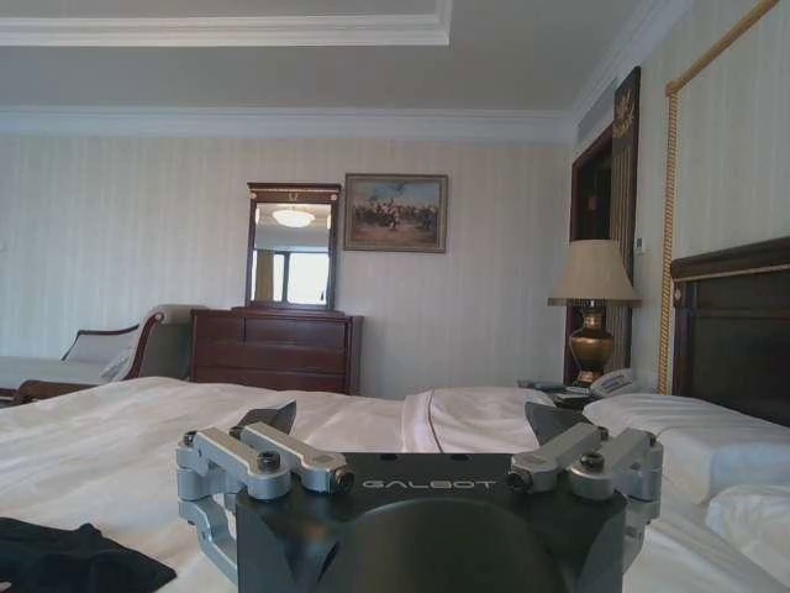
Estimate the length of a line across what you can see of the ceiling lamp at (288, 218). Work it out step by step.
True size ≈ 31.0 cm
Edges: (274, 218), (314, 218)
Apparent size = 314 - 274 = 40 px
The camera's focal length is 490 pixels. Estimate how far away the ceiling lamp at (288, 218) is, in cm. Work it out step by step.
Depth = focal length · true size / apparent size = 490 · 31.0 / 40 = 379.8 cm
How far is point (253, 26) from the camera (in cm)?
280.1
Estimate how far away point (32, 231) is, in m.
3.927
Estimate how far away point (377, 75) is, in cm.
314.6
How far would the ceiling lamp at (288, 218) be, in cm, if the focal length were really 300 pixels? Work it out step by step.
Depth = focal length · true size / apparent size = 300 · 31.0 / 40 = 232.5 cm
